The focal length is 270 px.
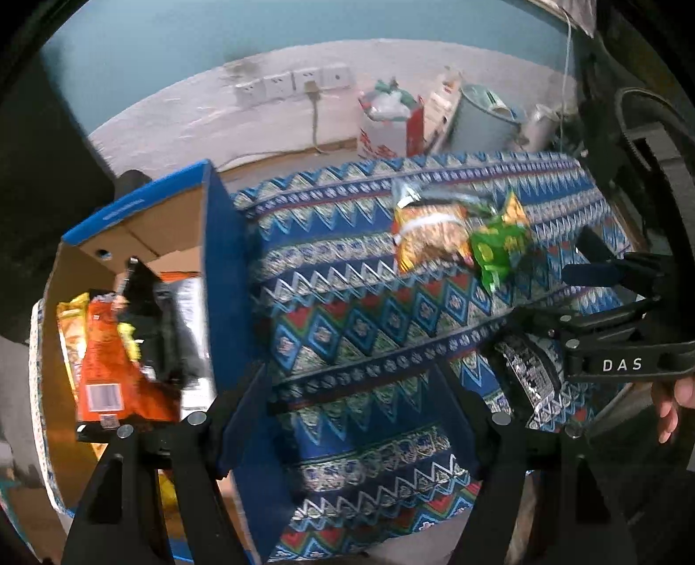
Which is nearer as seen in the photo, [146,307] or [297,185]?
[146,307]

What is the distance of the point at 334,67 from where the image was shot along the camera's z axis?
0.599m

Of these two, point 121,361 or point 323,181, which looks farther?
point 323,181

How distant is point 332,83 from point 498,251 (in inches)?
28.33

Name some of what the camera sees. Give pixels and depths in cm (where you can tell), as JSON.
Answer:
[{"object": "green snack bag", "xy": [500, 246], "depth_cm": 24.1}, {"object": "grey bin", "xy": [487, 118], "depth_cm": 62.6}, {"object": "orange-yellow snack bag", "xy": [431, 233], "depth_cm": 25.1}, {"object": "patterned cloth", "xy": [350, 312], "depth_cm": 25.0}, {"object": "black-and-silver packet", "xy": [531, 383], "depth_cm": 19.6}, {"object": "orange bag", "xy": [107, 370]}]

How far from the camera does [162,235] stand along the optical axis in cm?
25.0

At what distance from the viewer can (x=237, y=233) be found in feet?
0.814

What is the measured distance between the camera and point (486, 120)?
632mm

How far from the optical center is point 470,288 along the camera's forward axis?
27.8cm

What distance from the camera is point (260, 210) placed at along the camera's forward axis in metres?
0.295

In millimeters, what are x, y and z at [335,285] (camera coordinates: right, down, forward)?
(-11, 3, 260)

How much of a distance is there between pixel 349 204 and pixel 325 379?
0.195 m

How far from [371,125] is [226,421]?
73.3cm

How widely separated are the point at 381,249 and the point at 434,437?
196 millimetres

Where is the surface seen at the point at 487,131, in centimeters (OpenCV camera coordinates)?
(43.6, -47.9, 67.3)

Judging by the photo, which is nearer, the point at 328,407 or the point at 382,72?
the point at 328,407

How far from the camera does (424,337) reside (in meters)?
0.250

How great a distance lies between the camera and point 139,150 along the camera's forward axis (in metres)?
0.593
